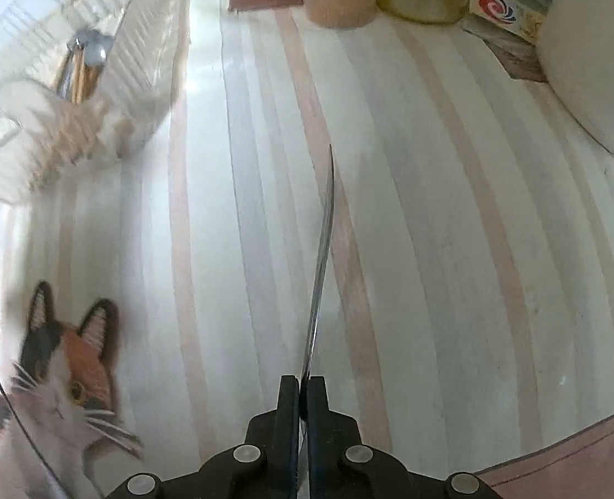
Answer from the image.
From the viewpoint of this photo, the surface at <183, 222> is 18.6 cm away.
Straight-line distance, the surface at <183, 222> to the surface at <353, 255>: 9.7 cm.
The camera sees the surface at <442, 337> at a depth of 15.2 cm.
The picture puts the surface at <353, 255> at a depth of 16.9 cm.
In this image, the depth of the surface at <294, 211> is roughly 17.9 cm.
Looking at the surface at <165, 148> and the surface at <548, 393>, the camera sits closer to the surface at <548, 393>.
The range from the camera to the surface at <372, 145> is 18.5 cm.
